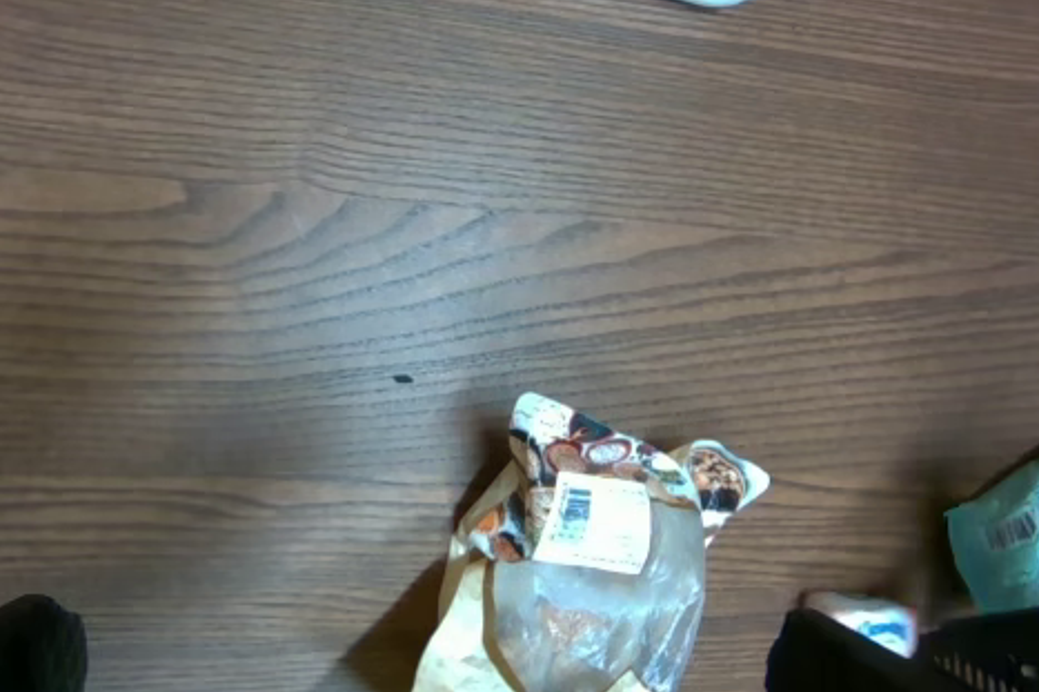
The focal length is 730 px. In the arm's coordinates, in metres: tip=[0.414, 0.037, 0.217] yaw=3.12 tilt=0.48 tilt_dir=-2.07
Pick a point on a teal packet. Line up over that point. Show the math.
Teal packet: pixel (1020, 550)
Where the gripper would land: (298, 444)
Gap right in the image ≈ 0.367 m
Gap up in the image ≈ -0.057 m
Image right, in the arm's axes = (cos(yaw), sin(yaw)) = (cos(3.12), sin(3.12)) = (-1.000, 0.022)
Image up, in the arm's axes = (-sin(yaw), cos(yaw)) = (-0.022, -1.000)
Move = gap right · image right + gap up · image up = 0.367 · (-1.000, 0.022) + (-0.057) · (-0.022, -1.000) = (-0.366, 0.065) m
Target = tip + move = (0.414, 0.037) + (-0.366, 0.065) = (0.048, 0.102) m
Length of the move = √((-0.366)² + 0.065²) = 0.372 m
Lined up to begin with (within 0.02 m)? 0.372 ≥ 0.02, so no
